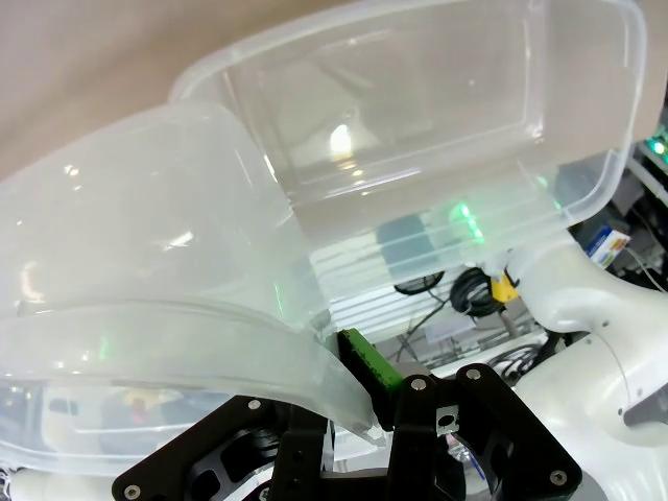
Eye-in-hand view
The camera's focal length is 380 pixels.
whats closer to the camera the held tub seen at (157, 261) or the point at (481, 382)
the point at (481, 382)
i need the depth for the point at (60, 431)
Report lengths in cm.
44.8 cm
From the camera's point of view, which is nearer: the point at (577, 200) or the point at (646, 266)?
the point at (577, 200)
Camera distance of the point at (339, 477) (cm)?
8.0 cm
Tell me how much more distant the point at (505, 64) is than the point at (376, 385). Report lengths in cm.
16.8 cm
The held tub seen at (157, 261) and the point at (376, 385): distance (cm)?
26.4 cm
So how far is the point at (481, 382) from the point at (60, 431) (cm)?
65.2 cm
